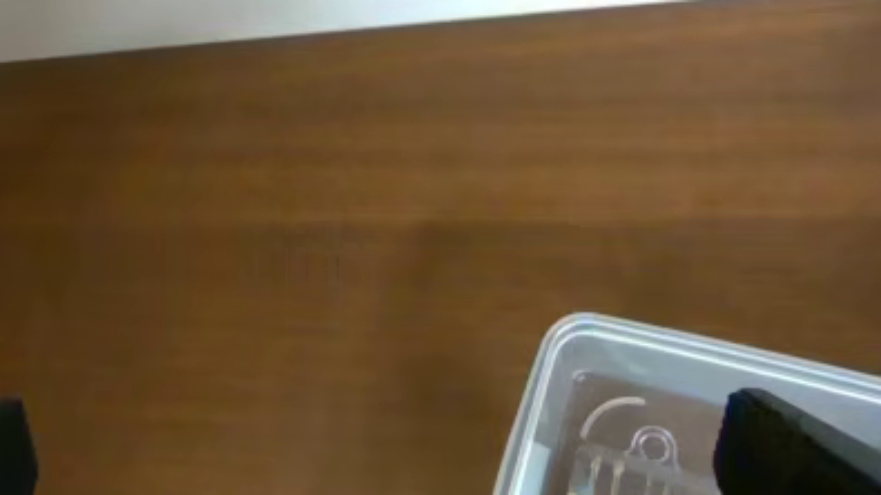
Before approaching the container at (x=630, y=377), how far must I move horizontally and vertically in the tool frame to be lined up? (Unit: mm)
right: 135 and down: 199
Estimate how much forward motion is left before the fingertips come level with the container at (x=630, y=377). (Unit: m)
0.233
